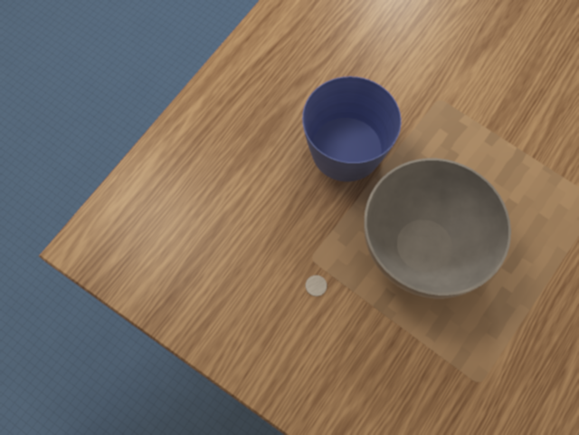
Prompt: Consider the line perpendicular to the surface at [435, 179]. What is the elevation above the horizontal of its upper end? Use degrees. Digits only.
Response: 27

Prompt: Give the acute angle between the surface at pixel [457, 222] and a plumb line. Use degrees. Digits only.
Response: 51

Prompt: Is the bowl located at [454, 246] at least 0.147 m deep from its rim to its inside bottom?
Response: no

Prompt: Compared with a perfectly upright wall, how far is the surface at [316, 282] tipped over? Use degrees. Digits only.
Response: 90

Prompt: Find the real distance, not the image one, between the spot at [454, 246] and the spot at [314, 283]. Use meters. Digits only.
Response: 0.173

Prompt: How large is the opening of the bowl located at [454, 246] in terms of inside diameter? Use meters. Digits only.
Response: 0.154

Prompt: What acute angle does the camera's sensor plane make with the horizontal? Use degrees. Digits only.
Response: 21

